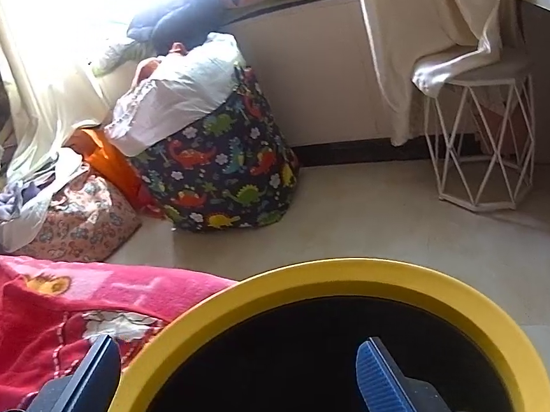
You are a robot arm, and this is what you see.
> distance the dinosaur-print basket seen at (225, 171) and the blanket seen at (27, 318)
The segment joining the dinosaur-print basket seen at (225, 171) and the blanket seen at (27, 318) has a length of 34.8 inches.
> Can I get the width of the dinosaur-print basket seen at (225, 171)?
For the dinosaur-print basket seen at (225, 171), the width is 19.5 inches.
> The dinosaur-print basket seen at (225, 171) or the blanket seen at (27, 318): which one is farther away from the camera?
Between the dinosaur-print basket seen at (225, 171) and the blanket seen at (27, 318), the object deeper in the scene is the dinosaur-print basket.
> Estimate the camera's range to the bin seen at (243, 398).
The depth of the bin seen at (243, 398) is 11.5 inches.
